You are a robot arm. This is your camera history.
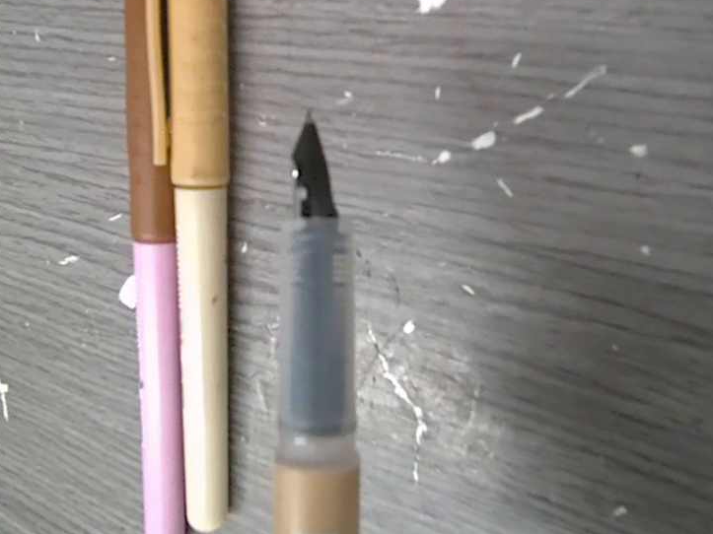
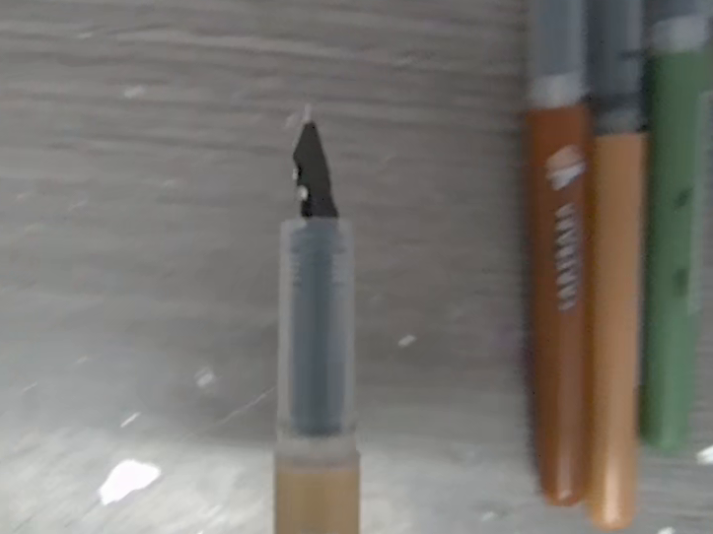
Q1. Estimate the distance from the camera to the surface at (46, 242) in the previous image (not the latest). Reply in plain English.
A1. About 186 millimeters.

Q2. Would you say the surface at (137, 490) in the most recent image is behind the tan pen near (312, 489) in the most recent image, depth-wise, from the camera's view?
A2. Yes.

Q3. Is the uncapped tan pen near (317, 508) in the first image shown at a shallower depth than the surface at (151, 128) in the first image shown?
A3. Yes.

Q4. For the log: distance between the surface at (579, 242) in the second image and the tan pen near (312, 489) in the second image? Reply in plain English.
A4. 79 millimeters or so.

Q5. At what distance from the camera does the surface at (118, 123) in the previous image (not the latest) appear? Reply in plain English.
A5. The depth is 166 millimeters.

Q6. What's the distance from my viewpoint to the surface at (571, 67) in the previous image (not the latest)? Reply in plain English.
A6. 118 millimeters or so.

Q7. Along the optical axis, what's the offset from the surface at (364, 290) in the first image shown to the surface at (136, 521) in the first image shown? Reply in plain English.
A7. About 43 millimeters.

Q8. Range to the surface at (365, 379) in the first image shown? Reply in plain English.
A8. About 146 millimeters.

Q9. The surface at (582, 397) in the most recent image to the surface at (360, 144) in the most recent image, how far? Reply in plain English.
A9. ~68 millimeters

